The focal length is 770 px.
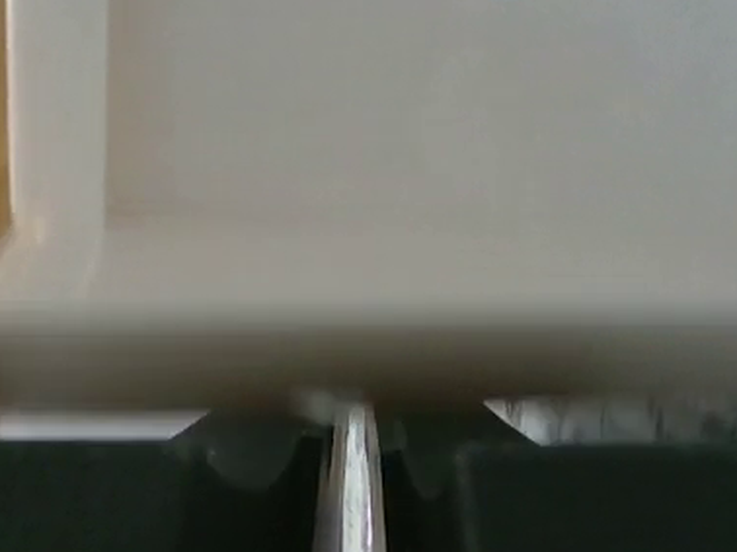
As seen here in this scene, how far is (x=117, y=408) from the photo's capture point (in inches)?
2.61

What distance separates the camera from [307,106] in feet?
0.24

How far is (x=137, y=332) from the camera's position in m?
0.06

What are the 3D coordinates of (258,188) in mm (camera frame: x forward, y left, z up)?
(75, 11, 9)

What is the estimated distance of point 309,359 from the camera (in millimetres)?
67

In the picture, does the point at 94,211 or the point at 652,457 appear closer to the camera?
the point at 652,457

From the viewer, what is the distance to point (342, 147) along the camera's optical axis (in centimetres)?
7.5

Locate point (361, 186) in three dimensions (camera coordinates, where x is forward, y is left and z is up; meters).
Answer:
(0.076, 0.001, 0.009)

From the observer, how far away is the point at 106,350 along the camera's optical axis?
64mm

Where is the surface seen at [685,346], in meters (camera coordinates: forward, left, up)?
(0.069, -0.028, -0.006)

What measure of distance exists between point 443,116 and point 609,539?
0.163 feet

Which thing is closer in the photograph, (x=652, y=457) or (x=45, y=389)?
(x=652, y=457)

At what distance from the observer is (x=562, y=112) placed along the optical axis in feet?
0.25

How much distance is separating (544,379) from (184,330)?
3.2 cm

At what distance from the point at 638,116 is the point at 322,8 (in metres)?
0.03

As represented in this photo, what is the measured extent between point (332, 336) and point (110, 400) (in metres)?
0.02

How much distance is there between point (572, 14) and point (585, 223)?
0.02 meters

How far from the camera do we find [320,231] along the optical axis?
0.08 m

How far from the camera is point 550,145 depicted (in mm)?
77
